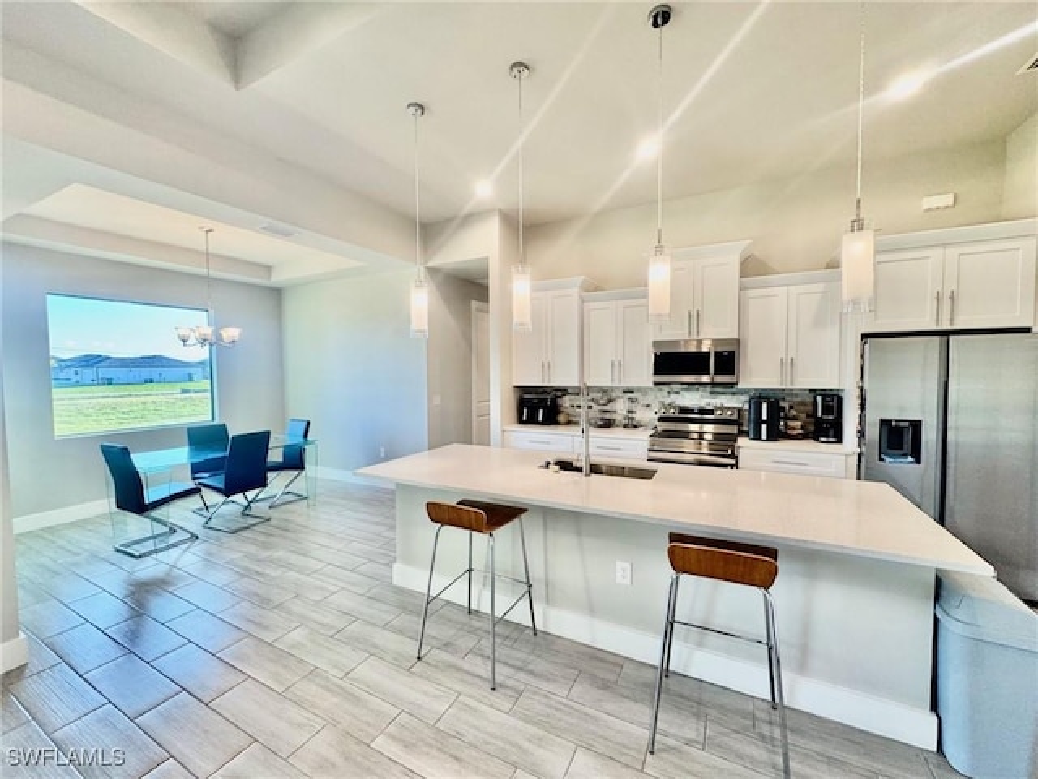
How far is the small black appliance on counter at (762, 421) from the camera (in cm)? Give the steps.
Endpoints: (764, 395), (764, 441)
Physical span ~ 37.6 cm
Span in the image = 441 - 395 = 46 px
Focal length ~ 440 px
Depth = focal length * physical span / span in the image = 440 * 37.6 / 46 = 359.7 cm
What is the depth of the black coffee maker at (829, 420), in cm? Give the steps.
Endpoints: (828, 391), (828, 443)
Physical span ~ 41.0 cm
Span in the image = 443 - 391 = 52 px
Depth = focal length * physical span / span in the image = 440 * 41.0 / 52 = 346.9 cm
